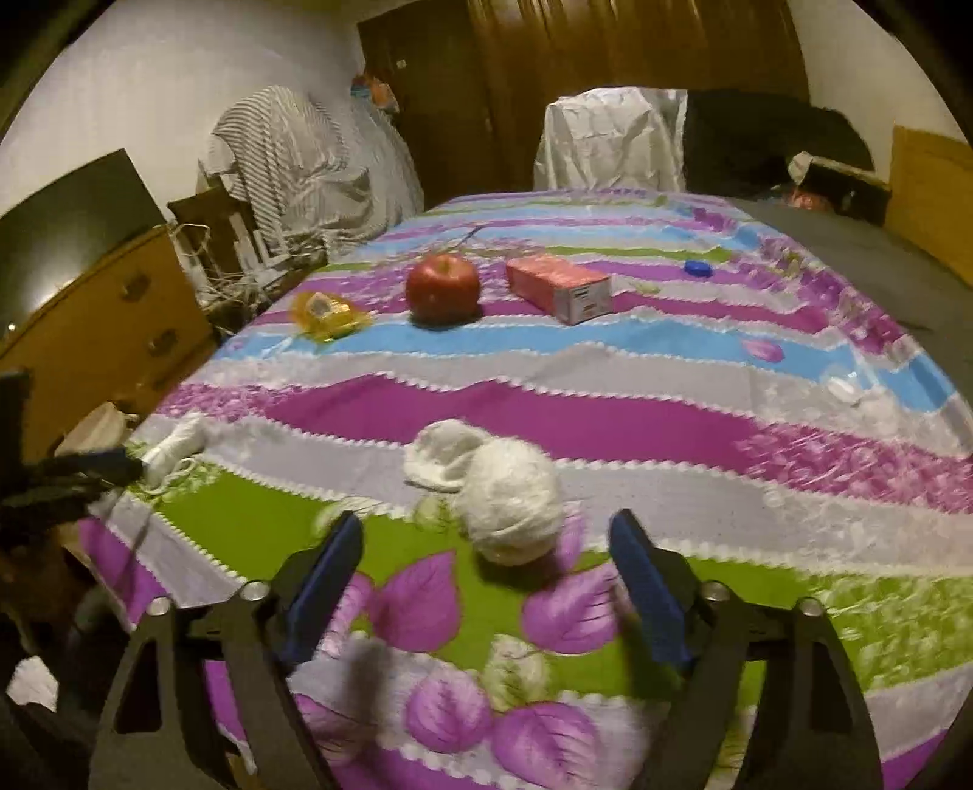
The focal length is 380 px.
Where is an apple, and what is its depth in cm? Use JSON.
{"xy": [443, 287], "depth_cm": 35.7}
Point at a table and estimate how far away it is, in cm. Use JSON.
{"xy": [700, 389], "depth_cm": 22.4}
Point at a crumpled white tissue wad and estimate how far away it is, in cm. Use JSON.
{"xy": [511, 499], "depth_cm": 12.7}
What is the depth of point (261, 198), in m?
1.213
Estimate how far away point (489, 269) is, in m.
0.494
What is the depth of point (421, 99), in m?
1.981
